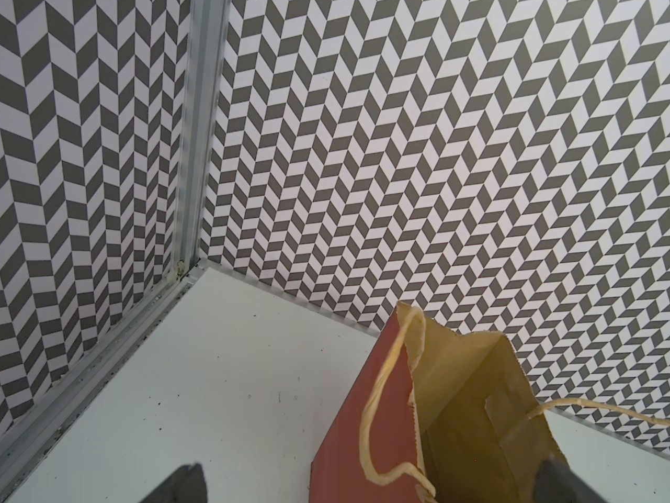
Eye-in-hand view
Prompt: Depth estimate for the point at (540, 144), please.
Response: The depth is 44 cm.

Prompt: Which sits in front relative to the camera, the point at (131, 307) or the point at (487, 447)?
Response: The nearer one is the point at (487, 447).

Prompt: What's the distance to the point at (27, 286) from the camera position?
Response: The point at (27, 286) sits about 32 cm away.

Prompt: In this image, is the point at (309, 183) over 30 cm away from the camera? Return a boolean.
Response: true

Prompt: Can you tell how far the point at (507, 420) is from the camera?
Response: It's roughly 28 cm from the lens.

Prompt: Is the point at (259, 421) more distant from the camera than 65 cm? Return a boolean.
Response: false

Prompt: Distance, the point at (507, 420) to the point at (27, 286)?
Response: Straight line: 44 cm.

